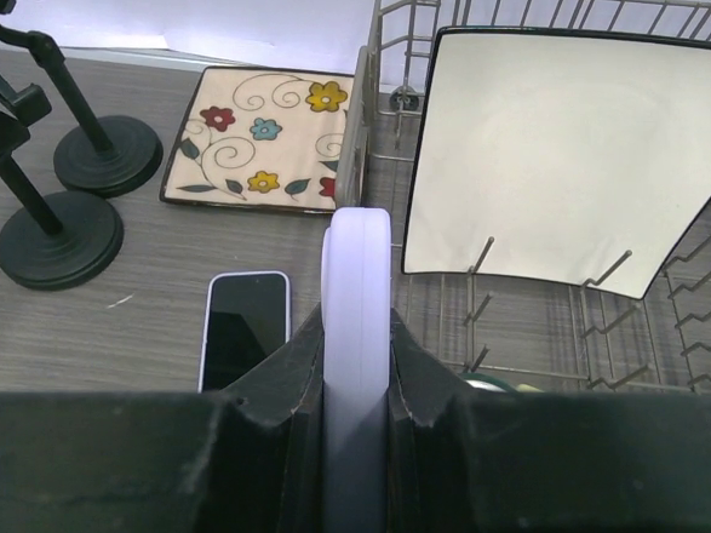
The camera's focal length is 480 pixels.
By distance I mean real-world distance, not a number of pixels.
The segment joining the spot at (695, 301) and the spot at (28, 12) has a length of 870 mm.
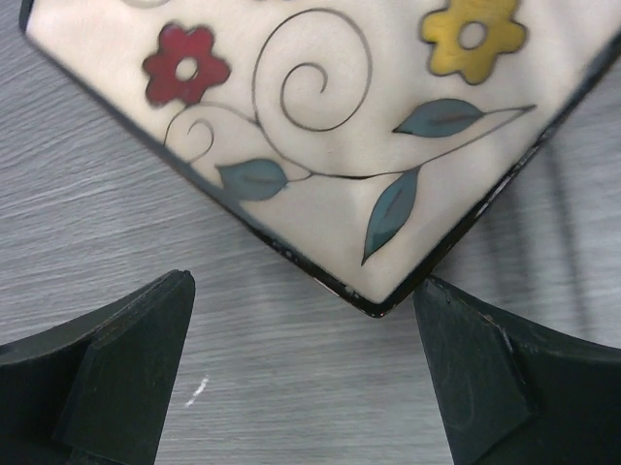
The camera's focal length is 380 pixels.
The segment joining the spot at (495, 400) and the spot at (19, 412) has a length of 92 mm.
